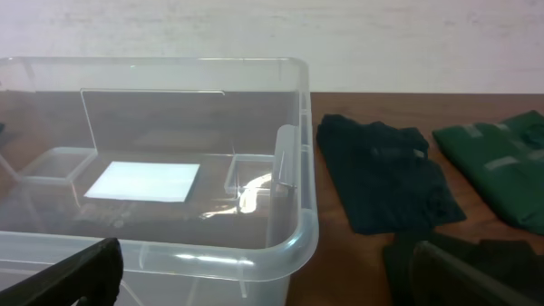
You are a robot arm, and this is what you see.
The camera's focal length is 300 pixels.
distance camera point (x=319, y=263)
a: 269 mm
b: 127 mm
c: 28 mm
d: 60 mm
a
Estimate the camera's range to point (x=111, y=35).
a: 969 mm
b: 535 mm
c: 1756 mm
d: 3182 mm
b
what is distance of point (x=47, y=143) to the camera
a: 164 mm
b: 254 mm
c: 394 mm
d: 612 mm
c
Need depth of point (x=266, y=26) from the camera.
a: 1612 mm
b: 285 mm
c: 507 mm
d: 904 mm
c
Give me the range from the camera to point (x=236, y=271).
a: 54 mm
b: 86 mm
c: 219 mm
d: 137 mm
d
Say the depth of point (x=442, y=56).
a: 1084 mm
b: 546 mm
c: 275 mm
b
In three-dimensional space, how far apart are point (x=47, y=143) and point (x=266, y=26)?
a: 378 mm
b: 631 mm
a
